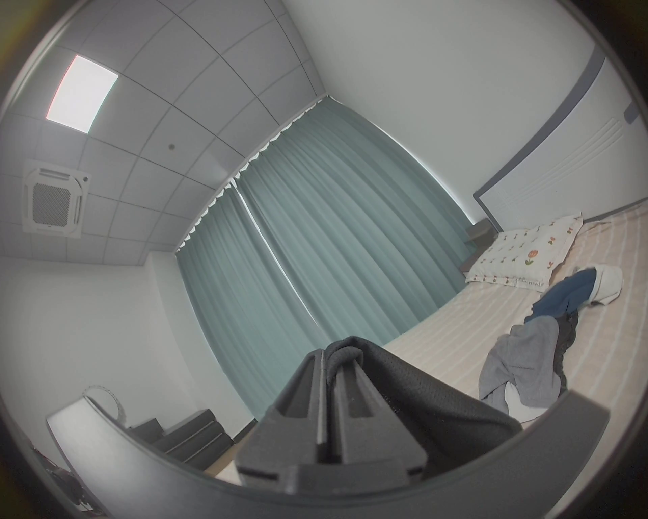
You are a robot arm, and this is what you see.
- estimated 3D distance, the surface at (280,204) to the surface at (312,309): 114 centimetres
- the surface at (315,335) ↔ the surface at (273,106) distance: 253 centimetres
- the surface at (273,106) depth (from camera): 156 centimetres
- the surface at (264,183) camera distance: 190 centimetres
- closer one (the surface at (453,372), the surface at (454,209)): the surface at (453,372)
